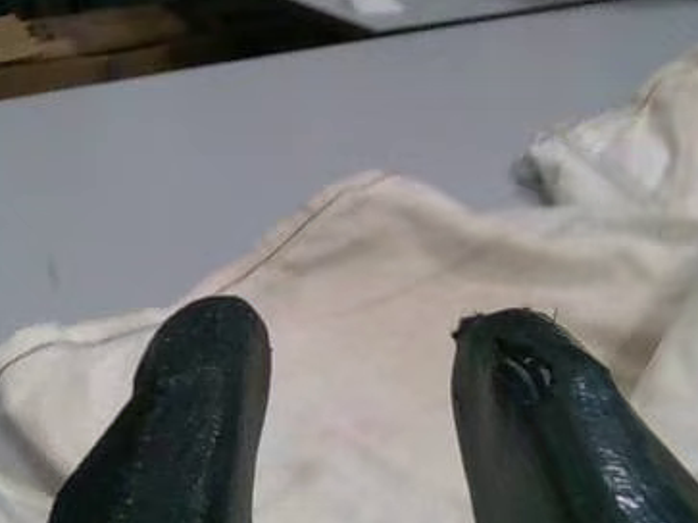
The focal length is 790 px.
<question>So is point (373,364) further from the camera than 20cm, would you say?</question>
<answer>Yes.</answer>
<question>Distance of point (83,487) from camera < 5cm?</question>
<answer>No.</answer>
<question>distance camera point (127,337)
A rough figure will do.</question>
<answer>Around 33cm.</answer>
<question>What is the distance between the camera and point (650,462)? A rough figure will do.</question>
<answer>Roughly 7cm from the viewpoint.</answer>
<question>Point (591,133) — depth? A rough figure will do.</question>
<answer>It's 50cm away.</answer>
